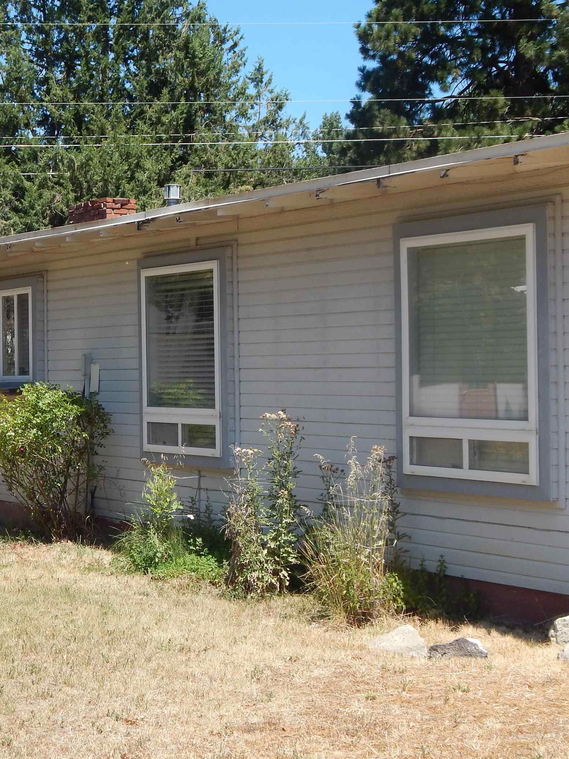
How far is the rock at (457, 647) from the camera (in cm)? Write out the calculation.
Endpoints: (427, 649), (486, 649)
True span ≈ 30.4 cm
Span in the image = 486 − 427 = 59 px
Focal length ≈ 1590 px
Distance from the camera = focal length × true span / span in the image = 1590 × 30.4 / 59 = 819.3 cm
